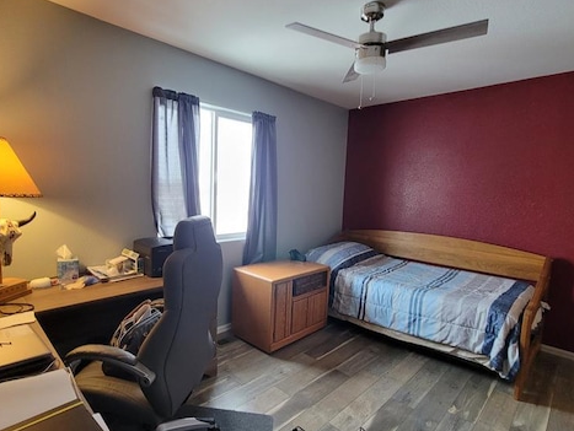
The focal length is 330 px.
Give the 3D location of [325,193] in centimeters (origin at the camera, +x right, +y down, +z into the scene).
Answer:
(45, -26, 411)

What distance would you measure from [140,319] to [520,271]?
3.29 meters

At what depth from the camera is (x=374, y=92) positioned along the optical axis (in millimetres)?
3604

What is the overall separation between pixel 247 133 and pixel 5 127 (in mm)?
1885

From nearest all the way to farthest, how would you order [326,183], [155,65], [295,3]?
[295,3]
[155,65]
[326,183]

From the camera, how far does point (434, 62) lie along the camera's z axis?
2.75 m

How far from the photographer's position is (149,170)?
2.40 m

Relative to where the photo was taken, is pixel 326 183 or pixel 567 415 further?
pixel 326 183

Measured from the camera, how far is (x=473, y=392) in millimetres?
2403

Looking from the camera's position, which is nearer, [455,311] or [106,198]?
[106,198]

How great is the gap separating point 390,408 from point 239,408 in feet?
3.19

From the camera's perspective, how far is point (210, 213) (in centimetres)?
292

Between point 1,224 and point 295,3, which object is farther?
point 295,3

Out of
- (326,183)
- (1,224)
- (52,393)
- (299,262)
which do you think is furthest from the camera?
(326,183)

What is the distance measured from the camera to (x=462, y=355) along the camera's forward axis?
2606 mm

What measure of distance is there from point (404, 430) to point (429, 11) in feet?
8.04

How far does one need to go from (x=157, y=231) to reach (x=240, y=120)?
4.30ft

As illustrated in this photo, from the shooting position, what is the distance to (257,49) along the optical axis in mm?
2521

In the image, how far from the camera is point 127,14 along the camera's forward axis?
200cm

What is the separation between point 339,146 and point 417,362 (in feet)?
8.46

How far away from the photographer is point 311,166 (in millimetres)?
3855

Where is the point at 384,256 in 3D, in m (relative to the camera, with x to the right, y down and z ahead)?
(1.12, 0.48, 3.98)

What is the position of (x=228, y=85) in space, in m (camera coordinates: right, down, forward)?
(-0.52, -1.13, 2.87)
